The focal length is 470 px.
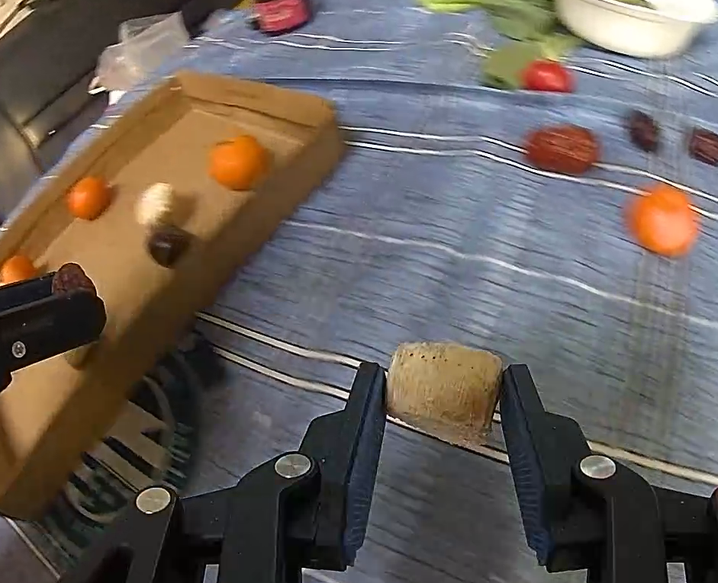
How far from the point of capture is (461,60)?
12.49 inches

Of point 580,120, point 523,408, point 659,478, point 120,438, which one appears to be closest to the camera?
point 523,408

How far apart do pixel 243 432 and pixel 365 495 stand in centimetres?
12.5

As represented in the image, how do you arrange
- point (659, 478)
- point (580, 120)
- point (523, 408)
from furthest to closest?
1. point (580, 120)
2. point (659, 478)
3. point (523, 408)

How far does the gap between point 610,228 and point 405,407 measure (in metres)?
0.16

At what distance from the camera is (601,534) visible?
64 mm

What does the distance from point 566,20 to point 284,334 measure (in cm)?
31.3

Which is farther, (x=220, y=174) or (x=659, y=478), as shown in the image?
(x=220, y=174)

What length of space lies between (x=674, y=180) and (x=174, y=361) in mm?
290

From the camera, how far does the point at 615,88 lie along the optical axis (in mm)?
265

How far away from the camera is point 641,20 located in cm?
24.2

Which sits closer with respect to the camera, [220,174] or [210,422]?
[210,422]

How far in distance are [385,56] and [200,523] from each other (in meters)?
0.37

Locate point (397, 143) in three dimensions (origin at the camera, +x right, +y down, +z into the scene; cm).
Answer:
(2.2, -9.2, 28.2)

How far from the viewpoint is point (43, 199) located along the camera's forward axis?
0.32 metres

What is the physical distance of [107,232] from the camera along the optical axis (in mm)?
307

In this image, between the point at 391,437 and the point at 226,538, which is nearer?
the point at 226,538

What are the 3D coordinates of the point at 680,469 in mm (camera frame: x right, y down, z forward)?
(118, 72, 138)

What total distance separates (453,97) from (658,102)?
14.4 cm

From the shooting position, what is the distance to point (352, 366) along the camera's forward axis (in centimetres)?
20.2

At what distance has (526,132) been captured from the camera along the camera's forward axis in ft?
0.85

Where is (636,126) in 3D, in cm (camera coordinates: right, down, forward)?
(15.9, -9.6, 22.5)

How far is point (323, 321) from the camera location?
220 mm
